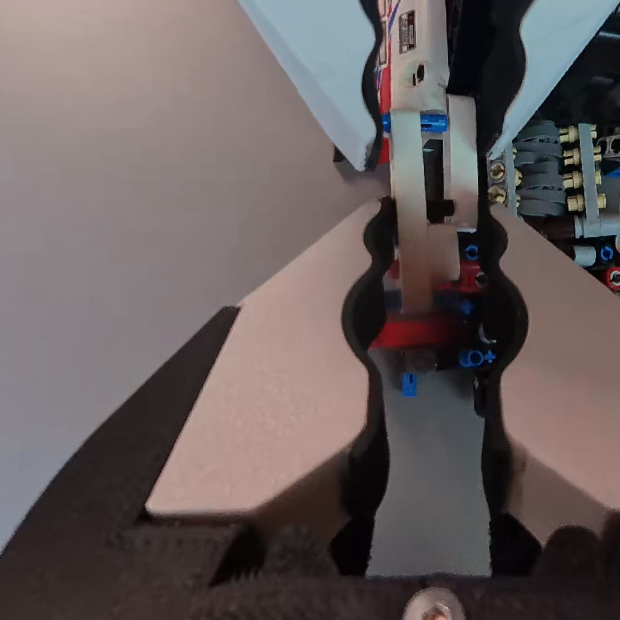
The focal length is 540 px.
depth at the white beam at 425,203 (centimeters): 13.8
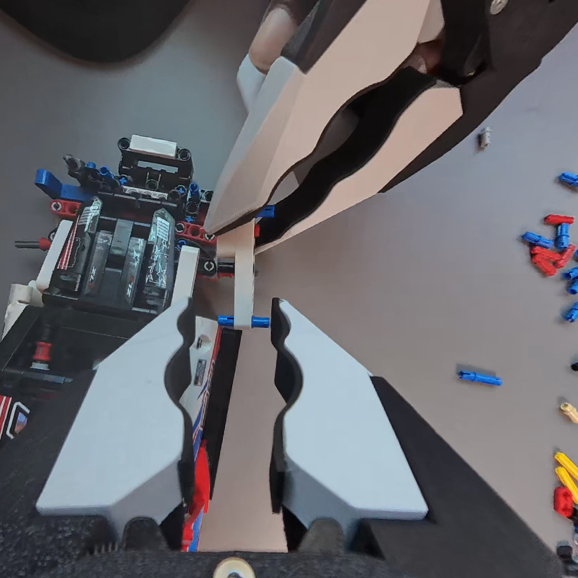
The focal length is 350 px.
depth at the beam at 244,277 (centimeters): 15.4
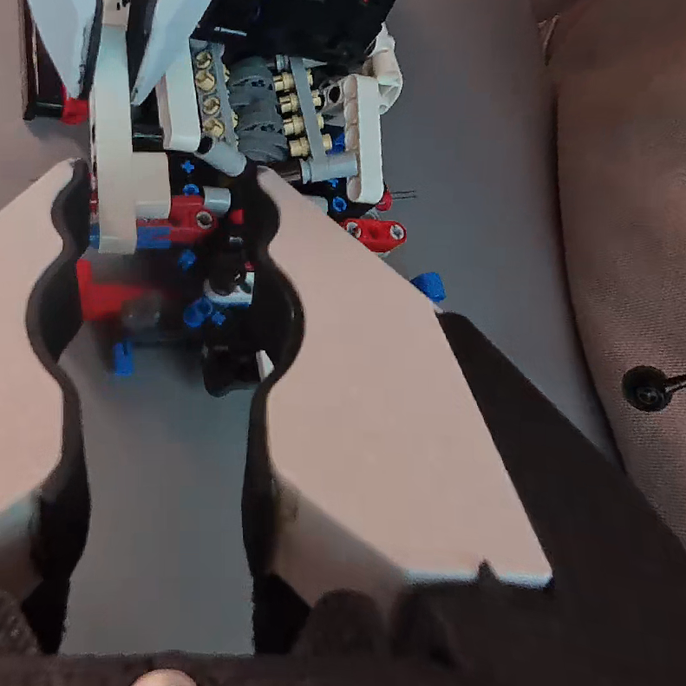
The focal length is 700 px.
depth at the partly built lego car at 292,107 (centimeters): 20.6
